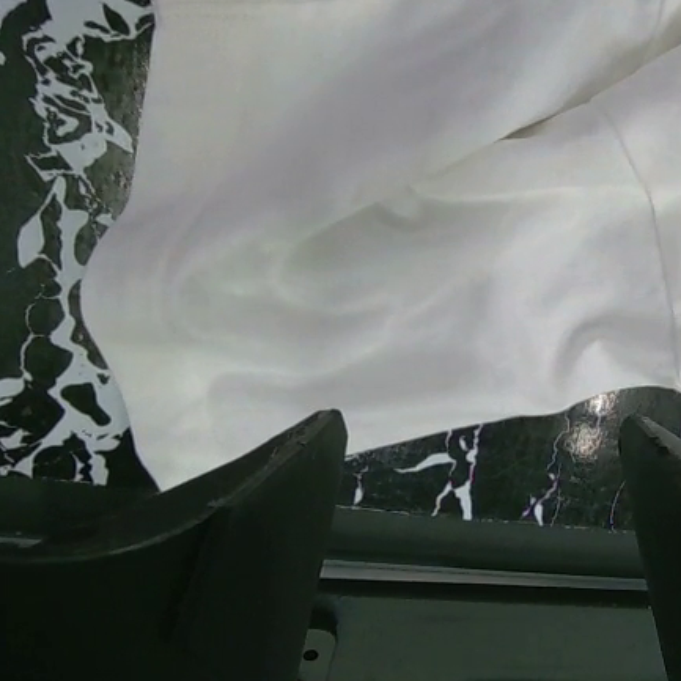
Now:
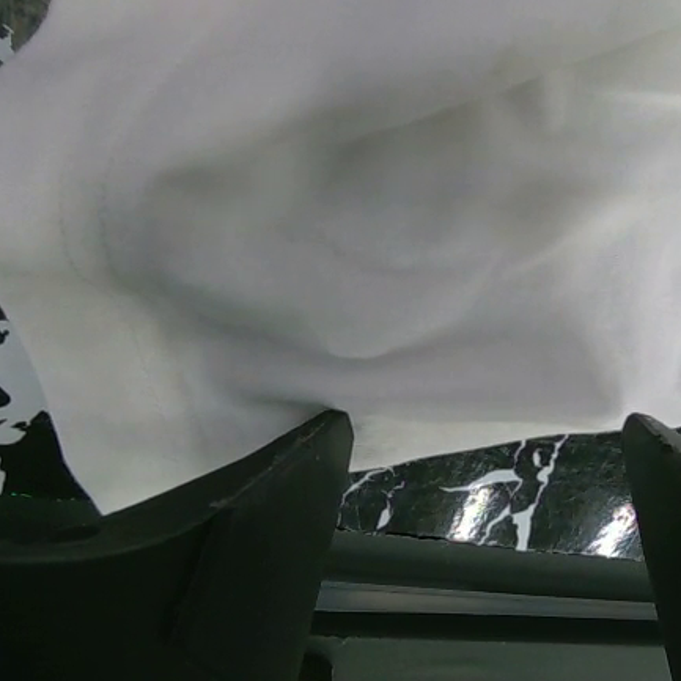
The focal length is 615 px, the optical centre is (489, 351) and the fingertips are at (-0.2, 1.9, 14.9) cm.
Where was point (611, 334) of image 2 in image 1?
[492, 347]
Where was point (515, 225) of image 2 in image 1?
[412, 279]
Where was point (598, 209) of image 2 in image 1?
[462, 266]
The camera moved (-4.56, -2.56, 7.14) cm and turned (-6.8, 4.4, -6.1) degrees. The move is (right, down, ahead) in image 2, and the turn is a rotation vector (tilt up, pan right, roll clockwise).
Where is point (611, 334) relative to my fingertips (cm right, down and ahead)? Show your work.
Same point in image 1: (492, 347)
Lens distortion: small
Without the rotation = (492, 347) rotated by (6.8, -4.4, 6.1) degrees = (449, 271)
Parallax in x = 449 - 611 = -162 px
Pixels from centre = 449 - 489 = -40 px
Depth = (focal length · move right - pixels from centre · move ahead) / parallax = (615 · (-4.56) - (-40) · 7.14) / (-162) = (-2804.4 - (-285.6)) / (-162) = -2518.8 / (-162) = 15.5 cm
Right of the camera = (x - centre x) · depth / focal length = (611 - 489) · 15.5 / 615 = 3.1 cm
Down from the camera = (y - centre y) · depth / focal length = (334 - 351) · 15.5 / 615 = -0.4 cm
From the fingertips = (right, down, depth) - fingertips = (3.1, -0.4, 15.5) - (-0.2, 1.9, 14.9) = (3.3, -2.3, 0.6) cm
Between the fingers? no
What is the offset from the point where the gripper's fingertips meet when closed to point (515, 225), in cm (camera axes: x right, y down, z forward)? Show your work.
Same point in image 1: (412, 279)
Lens distortion: small
Without the rotation = (412, 279) rotated by (6.8, -4.4, 6.1) degrees = (374, 192)
Parallax in x = 374 - 515 = -141 px
Pixels from centre = 374 - 489 = -115 px
Depth = (focal length · move right - pixels from centre · move ahead) / parallax = (615 · (-4.56) - (-115) · 7.14) / (-141) = (-2804.4 - (-821.1)) / (-141) = -1983.3 / (-141) = 14.1 cm
Right of the camera = (x - centre x) · depth / focal length = (515 - 489) · 14.1 / 615 = 0.6 cm
Down from the camera = (y - centre y) · depth / focal length = (225 - 351) · 14.1 / 615 = -2.9 cm
From the fingertips = (right, down, depth) - fingertips = (0.6, -2.9, 14.1) - (-0.2, 1.9, 14.9) = (0.8, -4.8, -0.8) cm
Between the fingers? no
